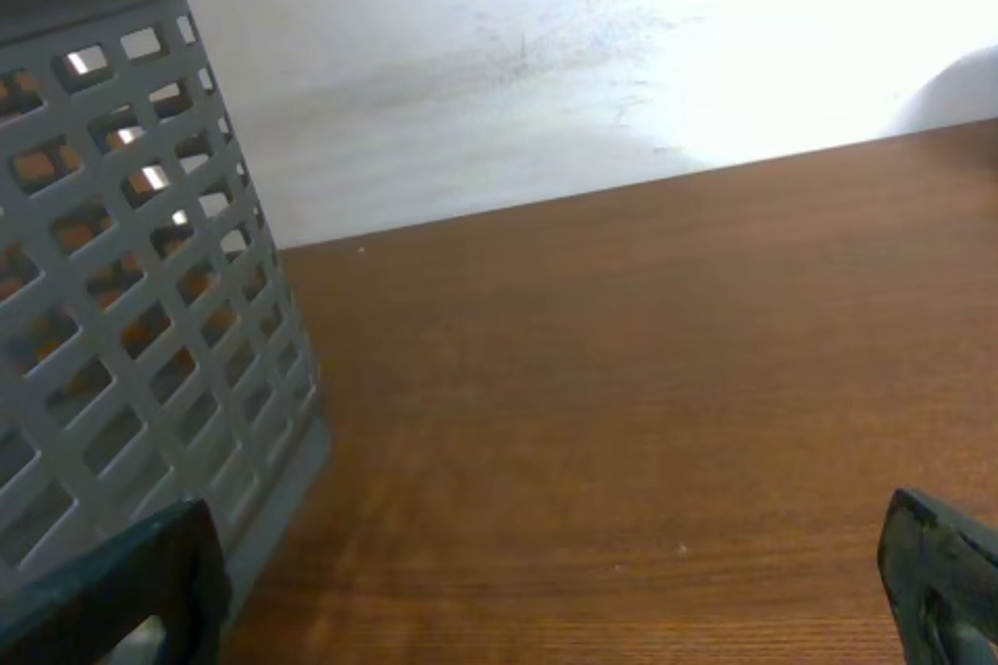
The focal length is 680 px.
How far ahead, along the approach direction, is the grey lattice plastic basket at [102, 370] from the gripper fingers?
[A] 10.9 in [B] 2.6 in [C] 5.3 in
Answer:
[C] 5.3 in
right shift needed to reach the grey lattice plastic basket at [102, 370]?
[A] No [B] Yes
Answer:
[A] No
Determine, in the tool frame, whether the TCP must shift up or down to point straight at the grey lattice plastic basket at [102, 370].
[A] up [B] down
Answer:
[B] down
